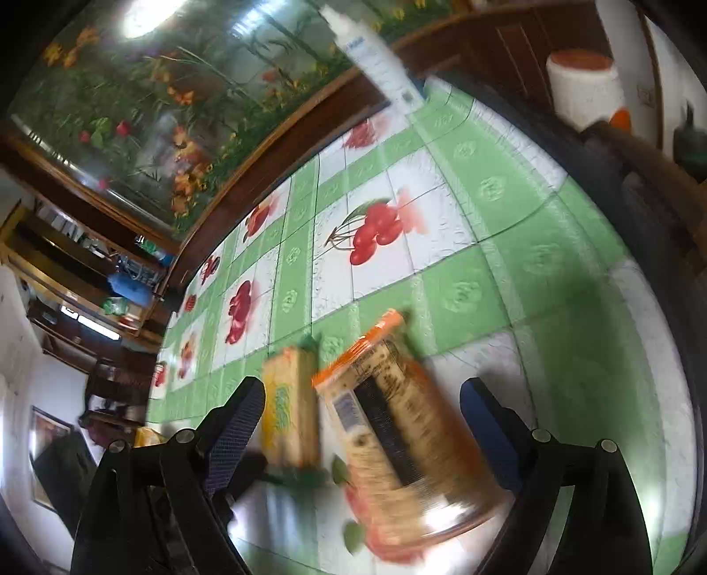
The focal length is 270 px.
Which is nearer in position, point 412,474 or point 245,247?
point 412,474

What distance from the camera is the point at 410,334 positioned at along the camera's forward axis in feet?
0.521

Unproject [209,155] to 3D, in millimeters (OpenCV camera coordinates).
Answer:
(-673, -663, 943)

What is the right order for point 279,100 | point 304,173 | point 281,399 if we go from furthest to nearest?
point 279,100 > point 304,173 > point 281,399

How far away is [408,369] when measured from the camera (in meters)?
0.130

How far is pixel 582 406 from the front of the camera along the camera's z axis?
0.084 m

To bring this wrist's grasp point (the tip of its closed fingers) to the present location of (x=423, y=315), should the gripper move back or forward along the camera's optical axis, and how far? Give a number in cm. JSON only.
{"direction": "forward", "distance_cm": 2.9}

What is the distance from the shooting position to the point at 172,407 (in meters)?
0.382

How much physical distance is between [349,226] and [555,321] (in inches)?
7.38

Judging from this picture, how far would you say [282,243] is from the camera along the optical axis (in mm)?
318

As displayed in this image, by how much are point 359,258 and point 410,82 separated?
23.0 cm

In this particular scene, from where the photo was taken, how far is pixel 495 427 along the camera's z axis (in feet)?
0.249

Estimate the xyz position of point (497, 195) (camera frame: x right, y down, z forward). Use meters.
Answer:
(0.091, -0.073, 0.154)

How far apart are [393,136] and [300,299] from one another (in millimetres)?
213

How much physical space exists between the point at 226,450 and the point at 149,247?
5.549 feet

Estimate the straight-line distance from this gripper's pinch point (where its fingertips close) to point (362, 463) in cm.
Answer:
4.4

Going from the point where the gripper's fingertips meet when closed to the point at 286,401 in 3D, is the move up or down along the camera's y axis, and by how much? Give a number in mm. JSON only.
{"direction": "down", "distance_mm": 29}

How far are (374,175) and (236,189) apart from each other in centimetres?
105.7

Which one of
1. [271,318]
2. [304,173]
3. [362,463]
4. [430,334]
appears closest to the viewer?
[362,463]

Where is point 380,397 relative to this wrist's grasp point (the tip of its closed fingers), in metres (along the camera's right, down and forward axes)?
(0.009, 0.010, 0.002)

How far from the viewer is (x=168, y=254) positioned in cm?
129.8

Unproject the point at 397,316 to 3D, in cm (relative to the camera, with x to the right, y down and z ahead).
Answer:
(2.2, 0.7, 15.7)

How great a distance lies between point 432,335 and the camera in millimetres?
149

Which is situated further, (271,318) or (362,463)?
(271,318)

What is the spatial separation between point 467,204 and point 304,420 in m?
0.181

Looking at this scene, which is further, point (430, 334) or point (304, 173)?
point (304, 173)

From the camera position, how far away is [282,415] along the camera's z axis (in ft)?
0.557
